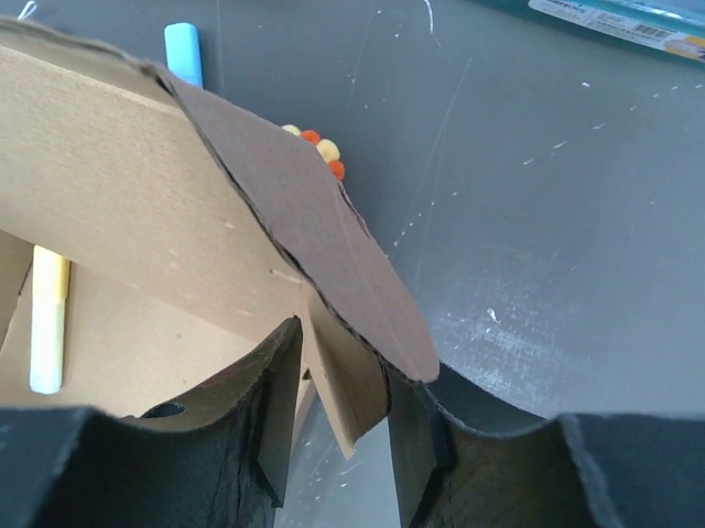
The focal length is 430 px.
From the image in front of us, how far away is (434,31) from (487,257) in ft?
0.524

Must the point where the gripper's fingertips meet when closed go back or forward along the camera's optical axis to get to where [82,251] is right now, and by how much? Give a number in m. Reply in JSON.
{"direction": "forward", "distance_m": 0.093}

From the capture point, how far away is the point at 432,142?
29.7cm

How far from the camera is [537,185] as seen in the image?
0.943ft

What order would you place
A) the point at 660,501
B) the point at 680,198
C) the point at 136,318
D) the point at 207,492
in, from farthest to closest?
the point at 136,318 > the point at 680,198 > the point at 207,492 > the point at 660,501

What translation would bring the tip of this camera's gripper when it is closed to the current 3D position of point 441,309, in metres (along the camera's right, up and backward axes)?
(0.065, -0.009, -0.151)

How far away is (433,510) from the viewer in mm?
64

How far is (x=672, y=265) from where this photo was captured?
0.277 metres

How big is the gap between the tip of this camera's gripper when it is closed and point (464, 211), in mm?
177

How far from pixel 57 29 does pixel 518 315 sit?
1.347 feet

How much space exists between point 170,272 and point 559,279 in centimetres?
24.0

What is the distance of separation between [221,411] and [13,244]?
352 millimetres

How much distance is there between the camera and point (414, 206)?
0.300m

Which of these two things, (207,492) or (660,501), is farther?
(207,492)

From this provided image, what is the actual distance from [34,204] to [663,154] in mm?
360

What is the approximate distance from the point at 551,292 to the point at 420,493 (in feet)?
0.813

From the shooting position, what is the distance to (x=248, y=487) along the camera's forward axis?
0.068m

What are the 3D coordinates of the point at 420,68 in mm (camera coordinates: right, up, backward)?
(47, 137, -296)

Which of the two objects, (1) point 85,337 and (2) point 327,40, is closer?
(2) point 327,40

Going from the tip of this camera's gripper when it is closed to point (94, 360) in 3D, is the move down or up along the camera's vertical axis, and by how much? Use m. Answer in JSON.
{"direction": "down", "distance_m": 0.053}

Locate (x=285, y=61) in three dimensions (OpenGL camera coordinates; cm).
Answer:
(-4.8, 14.9, -31.0)

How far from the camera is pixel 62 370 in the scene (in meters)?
0.341

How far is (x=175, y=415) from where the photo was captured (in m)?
0.071

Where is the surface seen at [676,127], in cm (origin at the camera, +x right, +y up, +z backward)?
(20.8, 9.0, -27.3)

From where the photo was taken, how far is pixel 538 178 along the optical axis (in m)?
0.287

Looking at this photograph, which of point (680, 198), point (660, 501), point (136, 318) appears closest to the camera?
point (660, 501)

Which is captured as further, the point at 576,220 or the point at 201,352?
the point at 201,352
